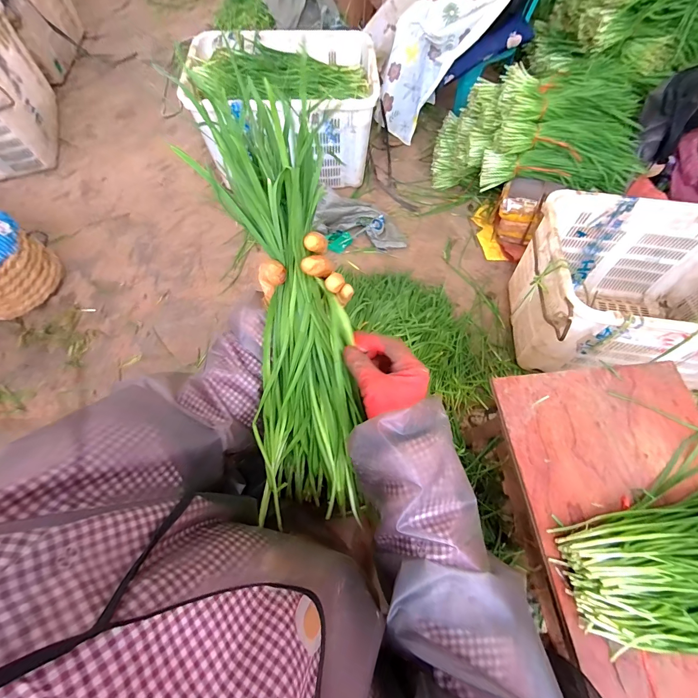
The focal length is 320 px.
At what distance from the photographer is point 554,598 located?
0.49 m

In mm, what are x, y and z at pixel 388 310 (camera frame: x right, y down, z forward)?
(125, -120, 1002)

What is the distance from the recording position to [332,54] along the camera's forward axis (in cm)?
131.0

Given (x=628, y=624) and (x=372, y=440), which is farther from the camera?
(x=628, y=624)

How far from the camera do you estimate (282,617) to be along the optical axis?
22.5 centimetres

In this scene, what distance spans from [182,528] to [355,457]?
0.15 meters

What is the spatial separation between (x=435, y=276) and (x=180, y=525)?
1.18 metres

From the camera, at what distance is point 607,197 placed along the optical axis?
37.52 inches

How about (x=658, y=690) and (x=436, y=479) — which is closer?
(x=436, y=479)

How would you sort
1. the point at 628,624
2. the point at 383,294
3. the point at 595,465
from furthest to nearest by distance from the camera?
the point at 383,294 > the point at 595,465 > the point at 628,624

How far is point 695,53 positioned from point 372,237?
1384 millimetres

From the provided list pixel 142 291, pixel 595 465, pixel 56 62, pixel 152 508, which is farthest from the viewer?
pixel 56 62

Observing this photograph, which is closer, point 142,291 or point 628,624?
point 628,624

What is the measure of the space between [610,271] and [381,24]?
1.49 m

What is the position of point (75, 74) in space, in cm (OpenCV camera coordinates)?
(-142.8, -143.3, 169.6)

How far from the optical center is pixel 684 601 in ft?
1.46

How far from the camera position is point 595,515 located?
523 mm

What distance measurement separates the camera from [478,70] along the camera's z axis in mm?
1433

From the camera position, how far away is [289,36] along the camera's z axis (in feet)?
4.17

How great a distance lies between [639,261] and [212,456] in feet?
4.87

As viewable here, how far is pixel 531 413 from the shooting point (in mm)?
603

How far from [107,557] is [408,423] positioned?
0.769 feet

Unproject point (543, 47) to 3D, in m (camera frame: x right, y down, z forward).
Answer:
(0.883, -1.363, 1.450)
